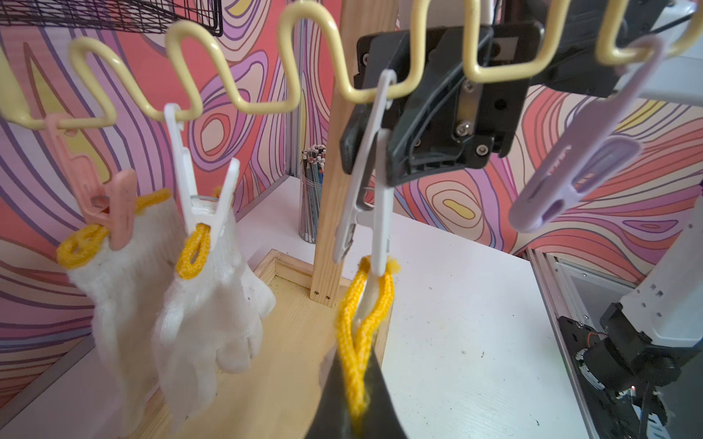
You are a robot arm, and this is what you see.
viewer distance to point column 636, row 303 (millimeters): 346
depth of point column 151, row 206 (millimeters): 158
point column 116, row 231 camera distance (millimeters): 143
